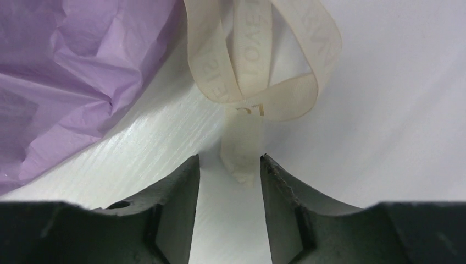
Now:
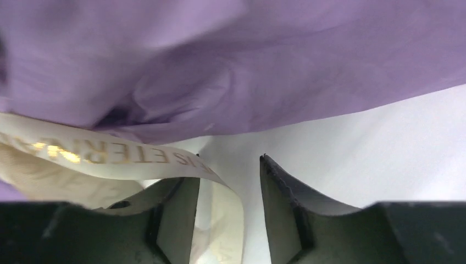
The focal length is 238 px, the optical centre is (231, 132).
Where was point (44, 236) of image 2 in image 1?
on the gripper
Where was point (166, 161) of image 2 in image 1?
moved
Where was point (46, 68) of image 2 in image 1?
out of view
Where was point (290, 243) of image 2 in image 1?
on the gripper
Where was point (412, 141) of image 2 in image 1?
out of view
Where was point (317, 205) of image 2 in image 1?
on the gripper
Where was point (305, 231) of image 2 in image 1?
on the gripper
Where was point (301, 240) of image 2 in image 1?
on the gripper
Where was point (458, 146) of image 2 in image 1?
out of view
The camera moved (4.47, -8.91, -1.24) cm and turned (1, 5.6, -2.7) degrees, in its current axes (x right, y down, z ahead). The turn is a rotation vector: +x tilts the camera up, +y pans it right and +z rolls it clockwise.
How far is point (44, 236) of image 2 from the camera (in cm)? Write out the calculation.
Same point in image 1: it moves with the camera, so can't triangulate
Depth ≈ 3.2 cm
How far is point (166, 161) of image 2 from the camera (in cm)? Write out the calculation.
Same point in image 1: it moved, so can't triangulate
Depth ≈ 10.2 cm
